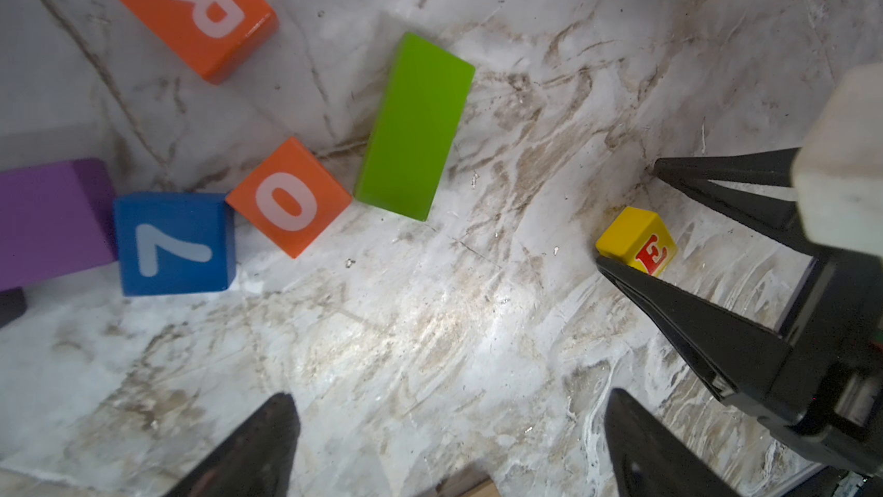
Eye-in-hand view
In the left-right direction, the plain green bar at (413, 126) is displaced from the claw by 0.5 in to the left.
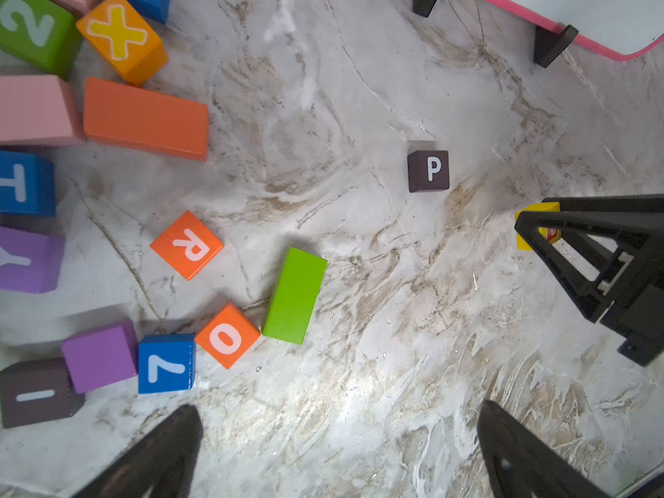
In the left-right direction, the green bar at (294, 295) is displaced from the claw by 1.2 in to the left.
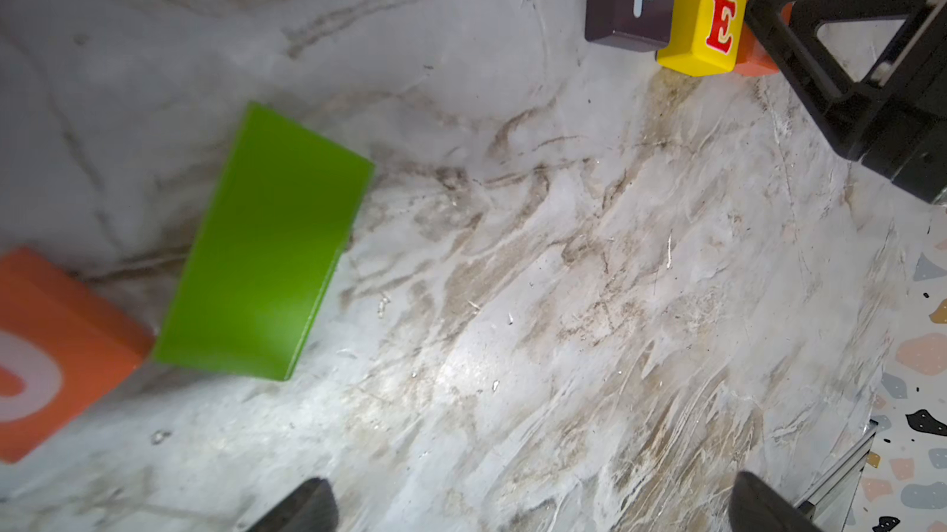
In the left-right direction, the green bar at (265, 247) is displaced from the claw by 2.5 in to the left.
